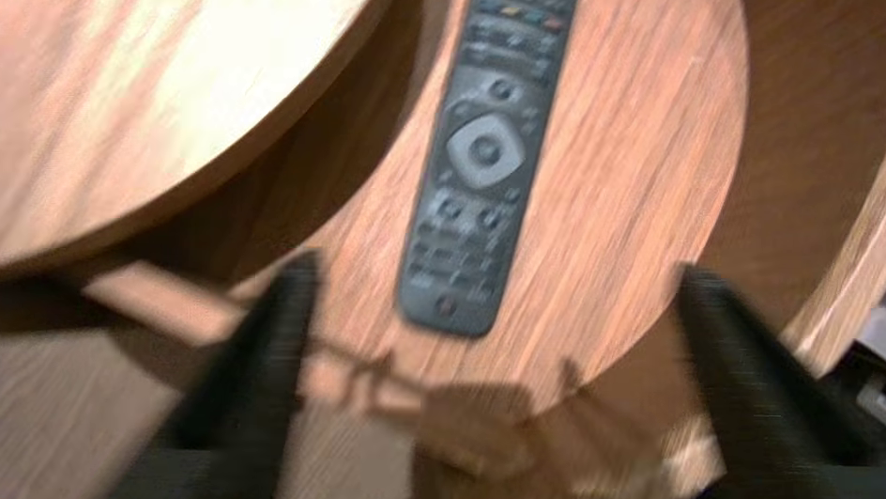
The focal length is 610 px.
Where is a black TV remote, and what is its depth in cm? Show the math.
Position in the image: (477, 179)
Opposite edges: (438, 120), (541, 146)
Span in pixels = sqrt((541 - 438)^2 + (146 - 120)^2) = 106 px
Physical span ≈ 4.9 cm
Distance = focal length * physical span / span in pixels = 610 * 4.9 / 106 = 28.2 cm
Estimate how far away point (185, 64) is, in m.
0.19
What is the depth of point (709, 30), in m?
0.30
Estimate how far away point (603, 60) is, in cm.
29.5
